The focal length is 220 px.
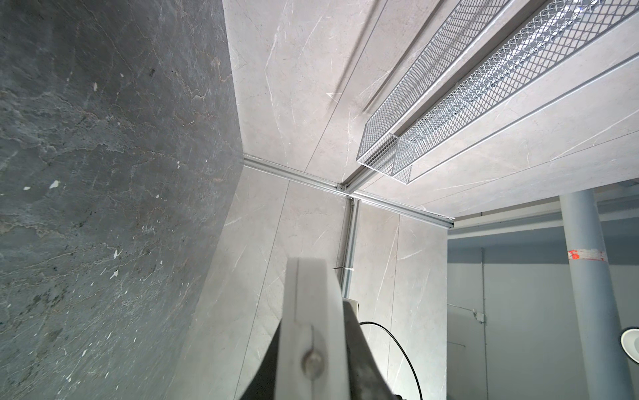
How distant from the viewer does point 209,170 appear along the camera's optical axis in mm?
458

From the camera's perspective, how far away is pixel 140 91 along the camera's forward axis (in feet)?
0.69

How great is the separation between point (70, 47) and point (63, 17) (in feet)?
0.05

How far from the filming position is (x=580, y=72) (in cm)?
33.4

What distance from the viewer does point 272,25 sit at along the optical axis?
0.37m

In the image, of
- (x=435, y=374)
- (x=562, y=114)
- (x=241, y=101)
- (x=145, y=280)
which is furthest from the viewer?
(x=435, y=374)

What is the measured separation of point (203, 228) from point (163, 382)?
365 mm

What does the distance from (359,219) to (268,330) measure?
50.8 cm

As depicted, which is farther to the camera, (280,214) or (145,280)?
(280,214)

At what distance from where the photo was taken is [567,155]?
1.623 feet

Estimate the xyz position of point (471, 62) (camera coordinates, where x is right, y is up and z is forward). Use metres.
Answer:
(0.245, 0.191, 0.359)

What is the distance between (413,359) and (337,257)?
1.476ft

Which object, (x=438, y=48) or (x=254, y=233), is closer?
(x=438, y=48)

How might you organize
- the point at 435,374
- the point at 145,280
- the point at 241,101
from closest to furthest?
the point at 145,280
the point at 241,101
the point at 435,374

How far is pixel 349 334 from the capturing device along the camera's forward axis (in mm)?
67

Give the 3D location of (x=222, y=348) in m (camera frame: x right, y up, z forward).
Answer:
(-0.310, -0.474, 0.717)

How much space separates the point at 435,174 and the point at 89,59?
0.75m

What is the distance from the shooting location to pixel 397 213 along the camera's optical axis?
1000 mm

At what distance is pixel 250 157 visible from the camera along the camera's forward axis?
0.86m

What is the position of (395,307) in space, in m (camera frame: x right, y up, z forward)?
(0.300, -0.432, 0.882)

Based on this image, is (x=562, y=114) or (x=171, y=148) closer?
(x=171, y=148)

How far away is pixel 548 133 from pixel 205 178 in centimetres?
69.4

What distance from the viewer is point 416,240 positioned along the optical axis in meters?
0.99
